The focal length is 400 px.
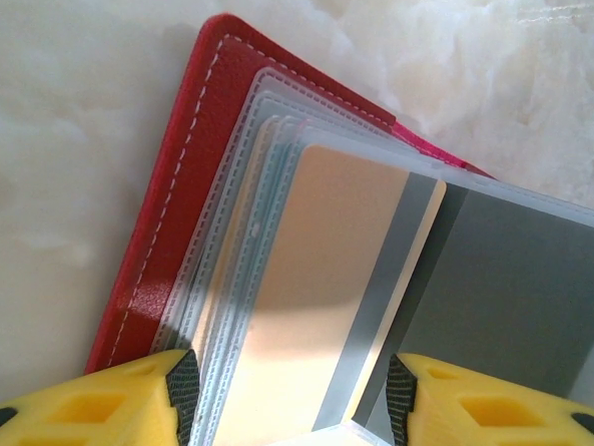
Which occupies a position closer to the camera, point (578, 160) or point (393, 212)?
point (393, 212)

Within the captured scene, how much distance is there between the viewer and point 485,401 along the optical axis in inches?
2.79

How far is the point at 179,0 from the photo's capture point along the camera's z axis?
73mm

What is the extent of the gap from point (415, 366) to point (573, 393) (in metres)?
0.057

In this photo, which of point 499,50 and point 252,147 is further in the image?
point 499,50

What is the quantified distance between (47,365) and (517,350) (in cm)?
12.0

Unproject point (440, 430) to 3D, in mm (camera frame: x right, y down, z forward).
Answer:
(23, 34, 64)

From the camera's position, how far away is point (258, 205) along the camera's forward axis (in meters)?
0.084

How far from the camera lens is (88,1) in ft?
0.214

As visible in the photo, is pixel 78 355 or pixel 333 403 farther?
pixel 333 403

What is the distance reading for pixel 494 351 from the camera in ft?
0.380

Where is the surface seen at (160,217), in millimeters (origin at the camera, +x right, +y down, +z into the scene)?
(-27, -1, 78)

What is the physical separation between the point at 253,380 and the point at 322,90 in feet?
0.239

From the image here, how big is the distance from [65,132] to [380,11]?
80 mm

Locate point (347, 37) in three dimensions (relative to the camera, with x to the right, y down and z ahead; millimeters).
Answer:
(12, -46, 98)

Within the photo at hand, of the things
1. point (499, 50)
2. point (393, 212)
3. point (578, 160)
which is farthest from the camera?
point (578, 160)

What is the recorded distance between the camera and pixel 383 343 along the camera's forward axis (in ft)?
0.416

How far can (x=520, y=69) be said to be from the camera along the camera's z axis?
149mm

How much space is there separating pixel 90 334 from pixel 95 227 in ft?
0.080

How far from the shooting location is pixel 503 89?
0.146 meters

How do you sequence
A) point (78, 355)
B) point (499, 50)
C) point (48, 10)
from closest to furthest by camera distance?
1. point (48, 10)
2. point (78, 355)
3. point (499, 50)

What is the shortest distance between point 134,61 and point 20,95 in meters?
0.020

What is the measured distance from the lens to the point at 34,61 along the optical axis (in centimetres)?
6.3
